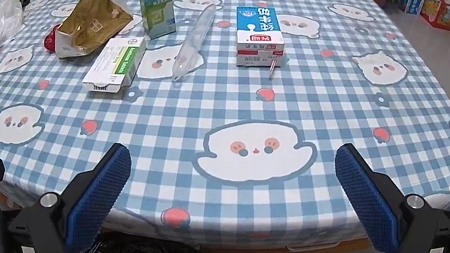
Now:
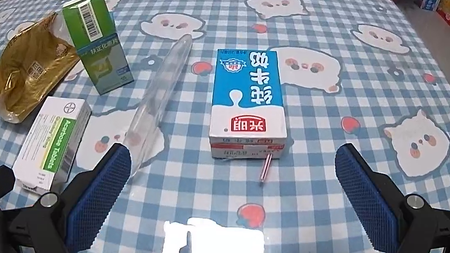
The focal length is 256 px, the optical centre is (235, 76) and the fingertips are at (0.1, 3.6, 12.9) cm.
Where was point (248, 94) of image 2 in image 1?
[259, 26]
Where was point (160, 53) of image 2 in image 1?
[193, 17]
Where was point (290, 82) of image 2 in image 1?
[284, 31]
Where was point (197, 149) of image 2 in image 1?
[226, 62]
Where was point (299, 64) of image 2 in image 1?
[290, 23]
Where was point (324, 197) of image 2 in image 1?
[313, 87]
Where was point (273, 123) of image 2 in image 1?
[275, 37]
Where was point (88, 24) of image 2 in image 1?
out of view
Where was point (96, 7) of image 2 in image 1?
out of view
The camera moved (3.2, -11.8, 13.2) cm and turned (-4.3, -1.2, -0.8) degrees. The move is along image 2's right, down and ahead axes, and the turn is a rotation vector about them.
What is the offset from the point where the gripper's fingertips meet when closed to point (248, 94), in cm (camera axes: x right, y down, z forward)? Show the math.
Match in image 1: (259, 26)
Lens distortion: small
Without the rotation = (259, 26) rotated by (4.3, 1.2, 0.8) degrees = (266, 6)
Disparity in y = 6 - 94 = -88 px
Pixels from centre = 6 - 76 = -70 px
Depth = (focal length * move down - pixels from centre * move ahead) / disparity = (256 * (-11.8) - (-70) * 13.2) / (-88) = (-3020.8 - (-924)) / (-88) = -2096.8 / (-88) = 23.8 cm
Right of the camera = (x - centre x) * depth / focal length = (248 - 235) * 23.8 / 256 = 1.2 cm
Down from the camera = (y - centre y) * depth / focal length = (94 - 76) * 23.8 / 256 = 1.7 cm
Offset = (right, down, depth) - fingertips = (1.2, 1.7, 23.8) - (0.1, 3.6, 12.9) = (1.1, -1.9, 10.9) cm
Between the fingers? no
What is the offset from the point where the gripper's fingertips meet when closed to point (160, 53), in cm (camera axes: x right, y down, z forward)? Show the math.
Match in image 1: (193, 17)
Lens distortion: small
Without the rotation = (193, 17) rotated by (4.3, 1.2, 0.8) degrees = (199, -4)
Disparity in y = -4 - 53 = -57 px
Pixels from centre = -4 - 76 = -80 px
Depth = (focal length * move down - pixels from centre * move ahead) / disparity = (256 * (-11.8) - (-80) * 13.2) / (-57) = (-3020.8 - (-1056)) / (-57) = -1964.8 / (-57) = 34.5 cm
Right of the camera ~ -10.5 cm
Down from the camera ~ -3.2 cm
Offset = (right, down, depth) - fingertips = (-10.5, -3.2, 34.5) - (0.1, 3.6, 12.9) = (-10.6, -6.8, 21.6) cm
Between the fingers? no
